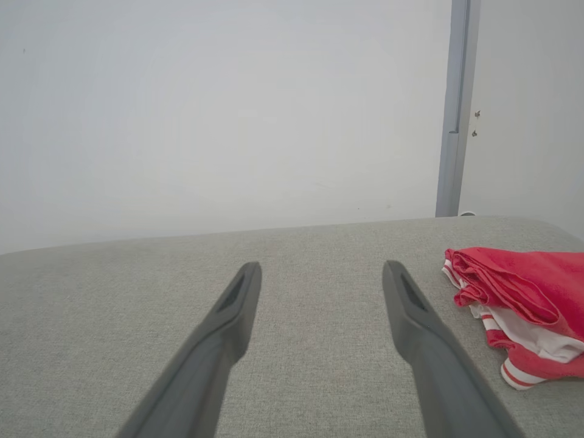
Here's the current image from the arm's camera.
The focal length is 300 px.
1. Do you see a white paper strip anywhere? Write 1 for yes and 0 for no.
0
2. Point to the garment, then give the depth in centimetres.
x=565, y=303, 20.8 centimetres
